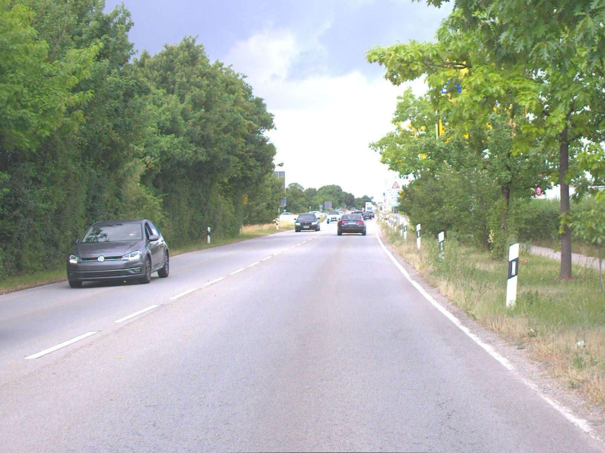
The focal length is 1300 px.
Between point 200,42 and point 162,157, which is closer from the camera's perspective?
point 162,157

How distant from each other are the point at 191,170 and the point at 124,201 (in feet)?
36.4

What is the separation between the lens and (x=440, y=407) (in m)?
9.97

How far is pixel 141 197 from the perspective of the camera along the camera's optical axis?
47.2 m

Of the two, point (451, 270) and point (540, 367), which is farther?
point (451, 270)

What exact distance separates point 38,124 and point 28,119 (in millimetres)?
223

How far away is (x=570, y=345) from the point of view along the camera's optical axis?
42.8 ft

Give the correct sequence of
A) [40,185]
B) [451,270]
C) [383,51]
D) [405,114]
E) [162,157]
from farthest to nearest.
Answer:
[405,114] → [162,157] → [40,185] → [451,270] → [383,51]

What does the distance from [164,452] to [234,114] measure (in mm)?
52970

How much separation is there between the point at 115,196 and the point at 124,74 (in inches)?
239

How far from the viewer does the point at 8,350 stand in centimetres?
1393

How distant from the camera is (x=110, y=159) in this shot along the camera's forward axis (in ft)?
141

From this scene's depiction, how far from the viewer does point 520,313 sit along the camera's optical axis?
16455 millimetres

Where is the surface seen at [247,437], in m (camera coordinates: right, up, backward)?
(-0.36, -1.36, -8.40)

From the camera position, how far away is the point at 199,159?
55.9 m

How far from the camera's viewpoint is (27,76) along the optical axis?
28931 mm

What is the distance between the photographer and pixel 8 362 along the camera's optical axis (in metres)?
12.8

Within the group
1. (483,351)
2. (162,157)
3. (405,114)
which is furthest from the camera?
(405,114)

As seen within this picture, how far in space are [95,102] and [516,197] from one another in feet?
37.1

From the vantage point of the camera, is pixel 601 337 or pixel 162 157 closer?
pixel 601 337

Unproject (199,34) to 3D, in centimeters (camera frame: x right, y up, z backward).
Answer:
(-477, 886, -6009)

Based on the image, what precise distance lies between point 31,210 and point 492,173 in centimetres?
1559

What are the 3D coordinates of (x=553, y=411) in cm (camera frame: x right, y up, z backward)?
(182, -134, -939)
